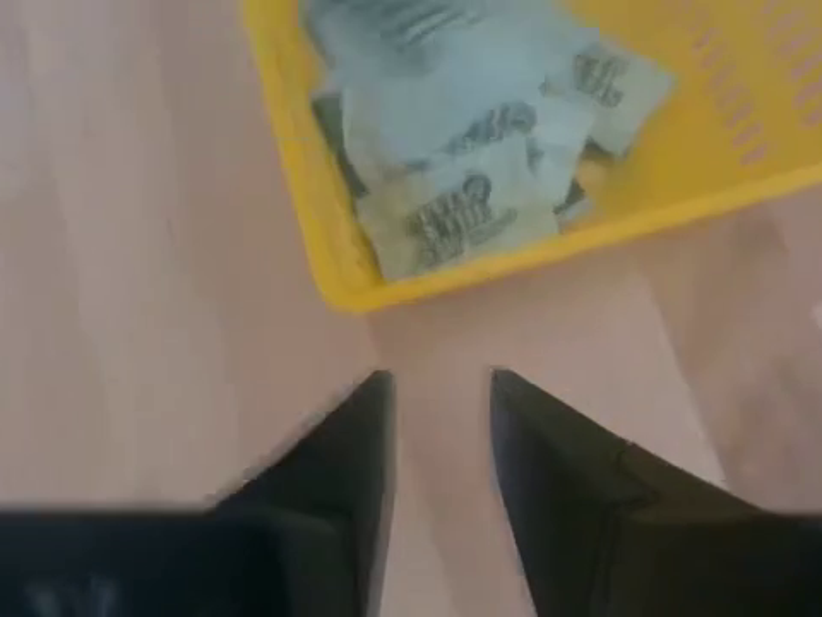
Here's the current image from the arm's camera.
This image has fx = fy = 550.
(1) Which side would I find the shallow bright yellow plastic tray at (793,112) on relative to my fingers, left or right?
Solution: right
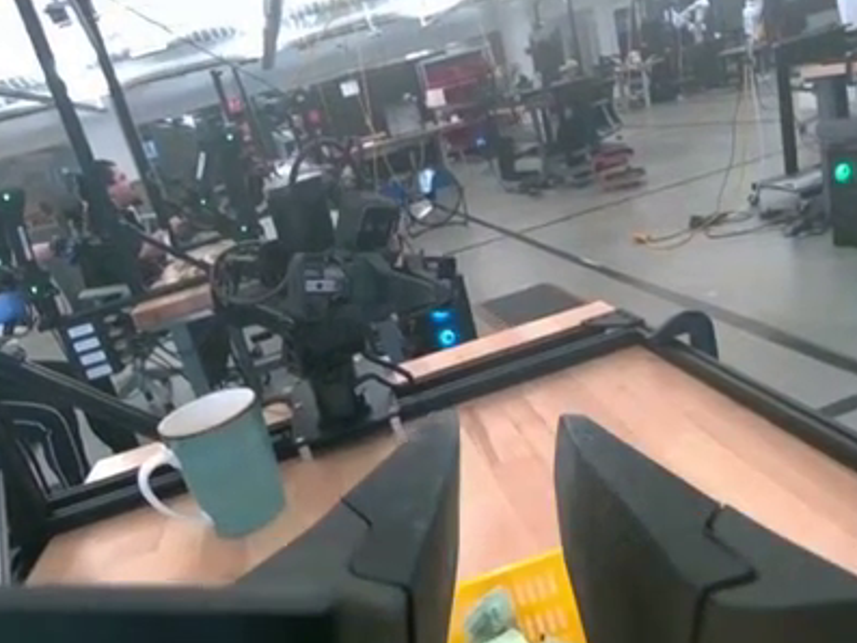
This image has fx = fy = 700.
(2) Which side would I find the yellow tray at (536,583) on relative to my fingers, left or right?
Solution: right
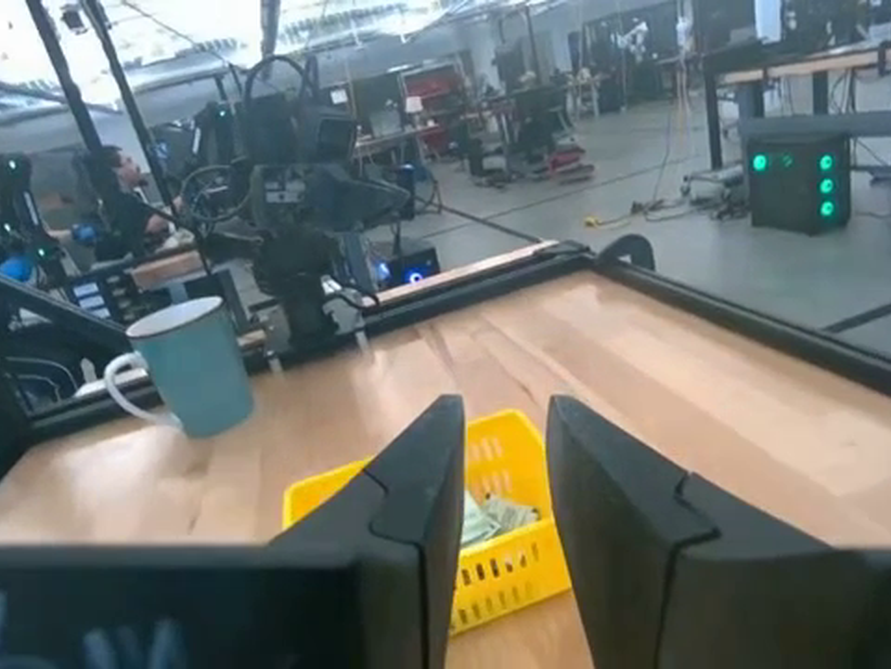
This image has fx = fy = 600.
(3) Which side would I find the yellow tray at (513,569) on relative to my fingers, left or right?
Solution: right
